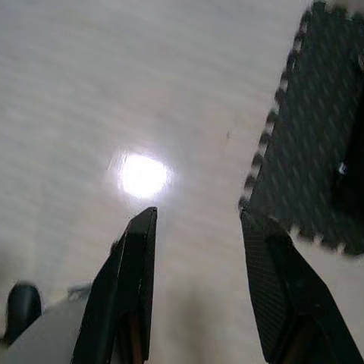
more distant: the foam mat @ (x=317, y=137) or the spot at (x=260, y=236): the foam mat @ (x=317, y=137)
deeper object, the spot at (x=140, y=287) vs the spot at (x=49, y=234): the spot at (x=49, y=234)
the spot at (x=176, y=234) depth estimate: 66.4 cm
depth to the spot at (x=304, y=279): 7.6 cm
